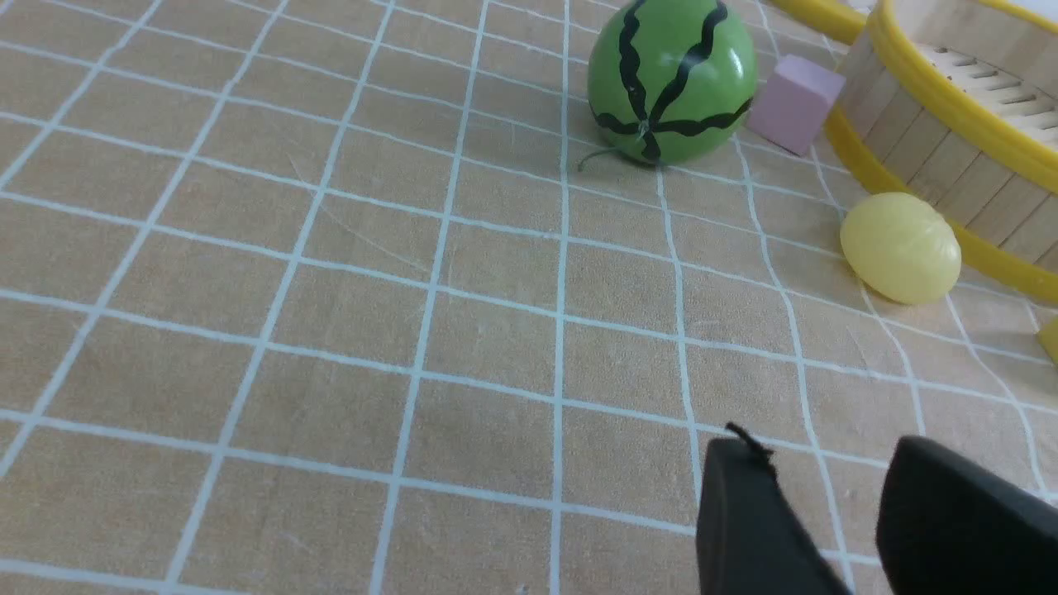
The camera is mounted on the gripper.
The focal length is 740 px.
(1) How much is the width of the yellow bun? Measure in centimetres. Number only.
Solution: 5.5
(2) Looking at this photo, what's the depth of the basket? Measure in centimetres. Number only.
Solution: 36.0
